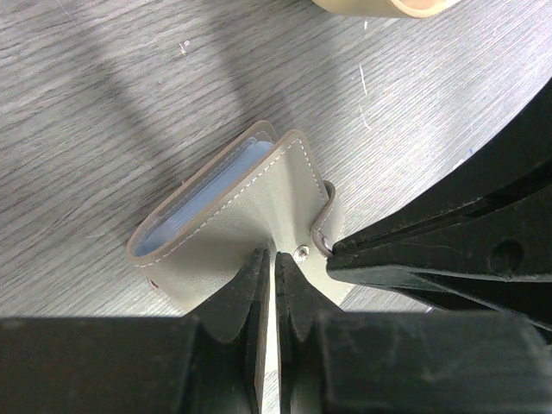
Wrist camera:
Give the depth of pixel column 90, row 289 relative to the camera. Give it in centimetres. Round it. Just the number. 13
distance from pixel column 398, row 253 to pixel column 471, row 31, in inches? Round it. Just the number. 7
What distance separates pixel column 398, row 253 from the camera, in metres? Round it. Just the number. 0.12
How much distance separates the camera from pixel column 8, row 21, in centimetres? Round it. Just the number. 9
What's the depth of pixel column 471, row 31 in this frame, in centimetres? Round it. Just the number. 23
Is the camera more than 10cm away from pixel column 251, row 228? yes
